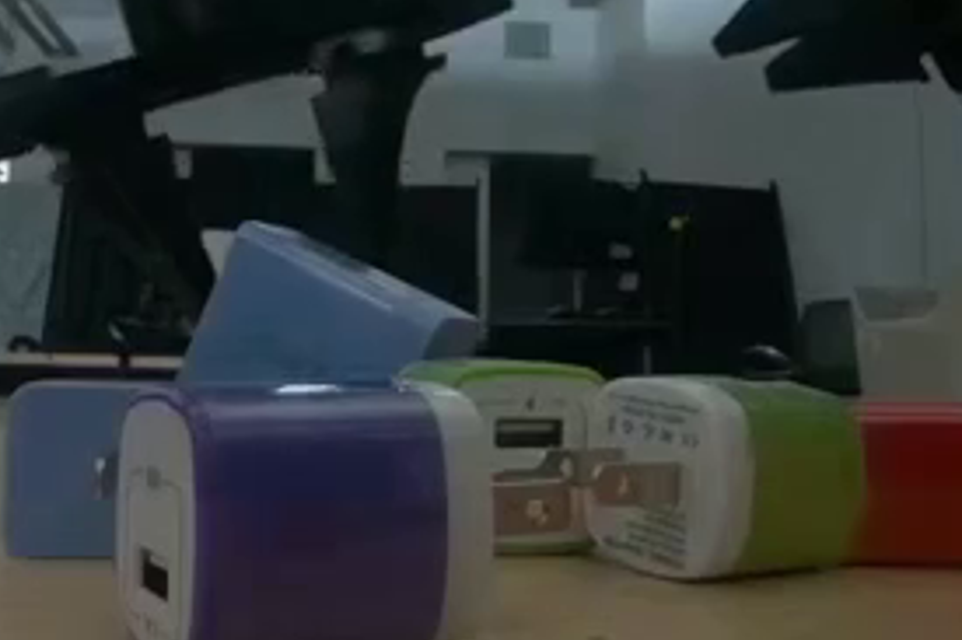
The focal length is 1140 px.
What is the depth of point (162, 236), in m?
0.341
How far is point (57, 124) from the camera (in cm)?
31.4
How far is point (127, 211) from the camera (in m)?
0.363
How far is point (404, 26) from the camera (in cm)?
37.7
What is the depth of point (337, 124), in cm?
38.0
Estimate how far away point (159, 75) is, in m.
0.337
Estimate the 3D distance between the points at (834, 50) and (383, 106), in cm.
31.2
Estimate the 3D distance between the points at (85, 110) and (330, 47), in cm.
8.5
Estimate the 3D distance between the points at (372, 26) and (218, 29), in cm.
9.7
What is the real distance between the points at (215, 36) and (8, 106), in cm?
6.4
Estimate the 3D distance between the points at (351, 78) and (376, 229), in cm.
4.9
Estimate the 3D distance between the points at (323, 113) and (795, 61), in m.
0.296
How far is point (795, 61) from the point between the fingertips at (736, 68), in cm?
3.5
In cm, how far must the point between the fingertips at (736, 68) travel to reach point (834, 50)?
5.0
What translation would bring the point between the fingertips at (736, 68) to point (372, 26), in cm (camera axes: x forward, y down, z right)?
-18.6, 1.3, -18.4
